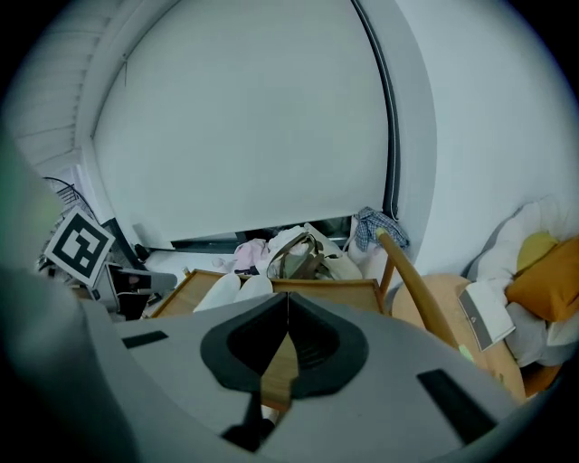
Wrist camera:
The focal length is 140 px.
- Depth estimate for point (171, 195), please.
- The depth is 73.5 cm.
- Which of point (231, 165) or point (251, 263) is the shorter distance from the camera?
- Point (231, 165) is the nearer one.
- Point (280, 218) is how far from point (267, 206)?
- It's about 9.7 cm.
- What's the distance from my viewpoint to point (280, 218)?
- 76.2 cm.
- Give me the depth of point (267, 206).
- About 72.8 cm.
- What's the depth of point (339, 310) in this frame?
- Close to 7.5 cm.
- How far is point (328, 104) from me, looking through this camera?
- Roughly 44.1 cm from the viewpoint.
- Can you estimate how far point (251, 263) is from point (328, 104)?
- Roughly 89.9 cm.
